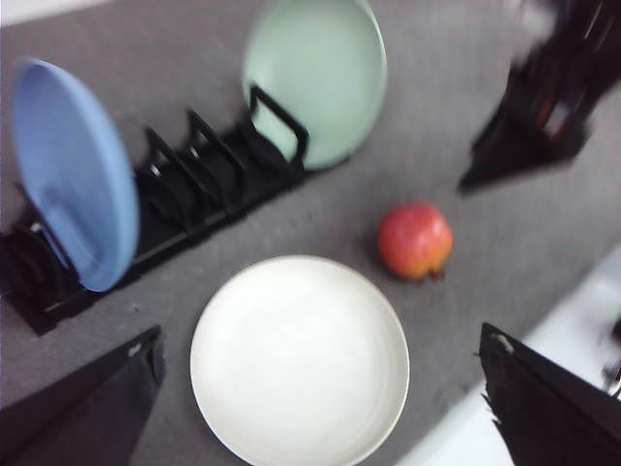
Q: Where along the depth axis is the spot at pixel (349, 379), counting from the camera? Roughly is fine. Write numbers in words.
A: four hundred twenty-seven millimetres
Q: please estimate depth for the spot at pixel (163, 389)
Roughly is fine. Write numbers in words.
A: four hundred four millimetres
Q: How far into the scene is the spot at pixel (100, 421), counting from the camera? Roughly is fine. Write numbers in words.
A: ninety-one millimetres
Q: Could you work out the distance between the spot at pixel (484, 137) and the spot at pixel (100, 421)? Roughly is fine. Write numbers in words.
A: three hundred ninety-four millimetres
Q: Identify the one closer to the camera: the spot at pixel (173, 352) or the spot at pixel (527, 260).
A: the spot at pixel (173, 352)
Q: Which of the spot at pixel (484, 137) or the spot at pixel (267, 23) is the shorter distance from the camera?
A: the spot at pixel (484, 137)
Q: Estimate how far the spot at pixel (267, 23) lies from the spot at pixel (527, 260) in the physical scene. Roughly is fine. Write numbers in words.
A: four hundred thirty-seven millimetres
